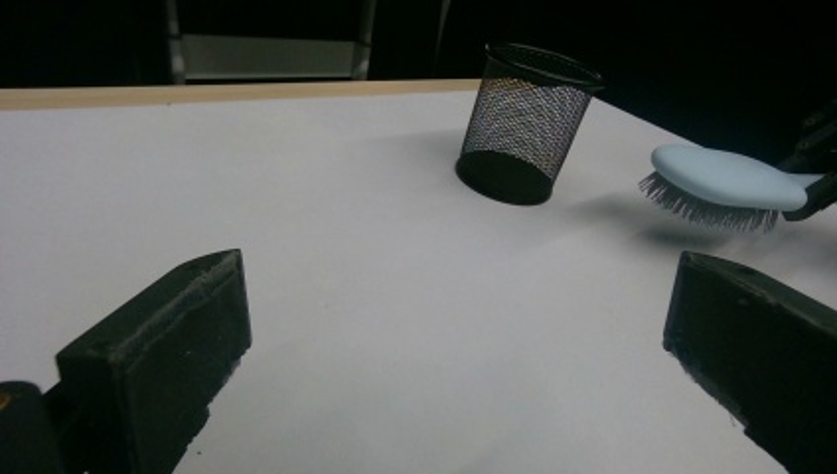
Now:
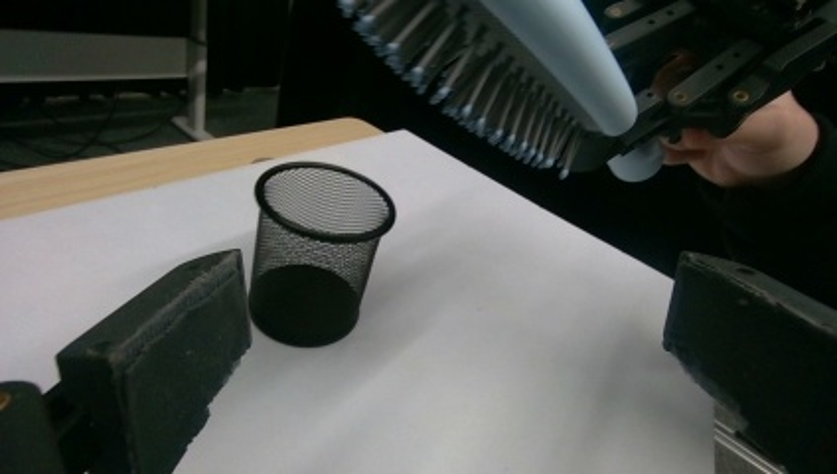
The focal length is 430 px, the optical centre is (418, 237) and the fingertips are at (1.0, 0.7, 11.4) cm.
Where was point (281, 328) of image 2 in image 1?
[484, 184]
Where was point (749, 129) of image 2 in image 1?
out of view
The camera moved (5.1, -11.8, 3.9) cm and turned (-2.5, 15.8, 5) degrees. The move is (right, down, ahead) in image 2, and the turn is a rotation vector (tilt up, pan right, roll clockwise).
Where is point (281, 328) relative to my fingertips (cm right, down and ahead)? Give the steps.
Match in image 1: (484, 184)
Lens distortion: small
Corrected for the turn = (484, 184) rotated by (2.5, -15.8, -5) degrees = (359, 165)
Parallax in y = 165 - 328 = -163 px
Pixels from centre = 165 - 237 = -72 px
Depth = (focal length × move down - pixels from centre × move ahead) / parallax = (430 × (-11.8) - (-72) × 3.9) / (-163) = (-5074 - (-280.8)) / (-163) = -4793.2 / (-163) = 29.4 cm
Right of the camera = (x - centre x) × depth / focal length = (281 - 418) × 29.4 / 430 = -9.4 cm
Down from the camera = (y - centre y) × depth / focal length = (328 - 237) × 29.4 / 430 = 6.2 cm
From the fingertips = (right, down, depth) - fingertips = (-9.4, 6.2, 29.4) - (1.0, 0.7, 11.4) = (-10.4, 5.5, 18.0) cm
If I closed now, would that point be between the fingertips? no
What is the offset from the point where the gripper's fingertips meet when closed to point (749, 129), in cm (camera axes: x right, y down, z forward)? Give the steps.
Match in image 1: out of view, so can't triangulate
Depth ≈ 20.7 cm
Right of the camera ≈ 16.1 cm
Down from the camera ≈ -5.3 cm
From the fingertips = (right, down, depth) - fingertips = (16.1, -5.3, 20.7) - (1.0, 0.7, 11.4) = (15.1, -6.0, 9.3) cm
If I closed now, would that point be between the fingertips? no
